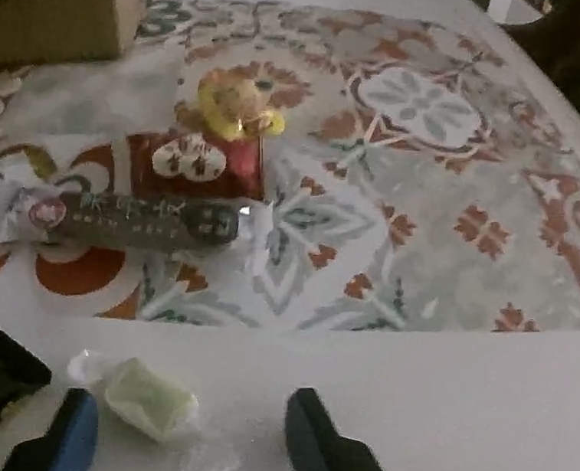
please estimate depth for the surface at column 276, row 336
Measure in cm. About 14.5 cm from the camera.
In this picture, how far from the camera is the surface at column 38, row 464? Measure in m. Approximately 0.070 m.
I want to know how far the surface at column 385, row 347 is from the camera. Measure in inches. Somewhere near 5.8 in.
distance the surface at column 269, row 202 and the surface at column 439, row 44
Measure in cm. About 23.5 cm.
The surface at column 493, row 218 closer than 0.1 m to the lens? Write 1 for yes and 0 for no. 0
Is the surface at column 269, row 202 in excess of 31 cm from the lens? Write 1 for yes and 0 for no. 0
